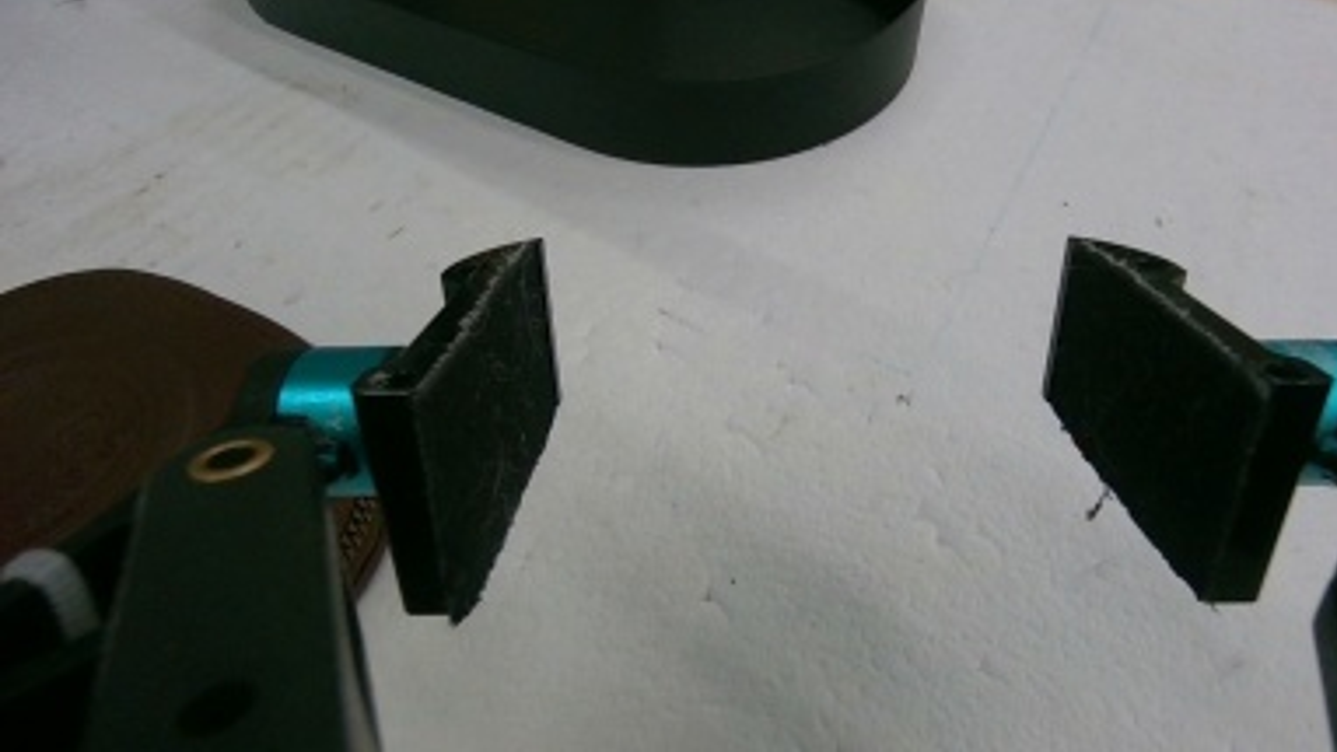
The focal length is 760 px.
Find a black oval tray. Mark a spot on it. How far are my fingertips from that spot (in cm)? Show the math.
Where the fingertips would meet: at (801, 375), depth ≈ 11.2 cm
Black oval tray: at (684, 40), depth ≈ 27.9 cm
Forward = object depth − fingertip depth = 27.9 − 11.2 = 16.7 cm
Right of the fingertips ≈ -3.0 cm
Down from the fingertips ≈ -11.3 cm
Straight-line distance = √(forward² + right² + down²) = √(16.7² + (-3.0)² + (-11.3)²) = 20.4 cm
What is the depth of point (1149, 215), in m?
0.22
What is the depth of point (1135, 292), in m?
0.09
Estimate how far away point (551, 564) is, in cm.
15.2
